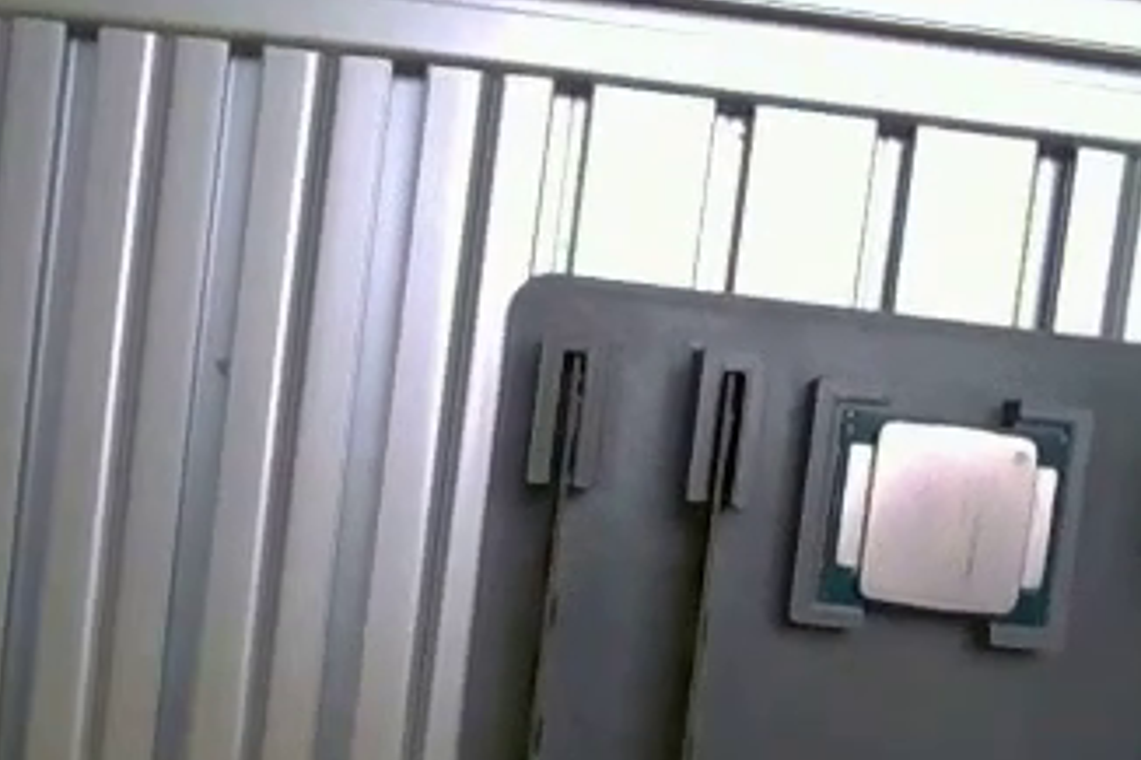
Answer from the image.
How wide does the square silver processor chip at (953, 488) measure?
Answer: approximately 0.038 m
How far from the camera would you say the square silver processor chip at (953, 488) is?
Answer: approximately 0.319 m
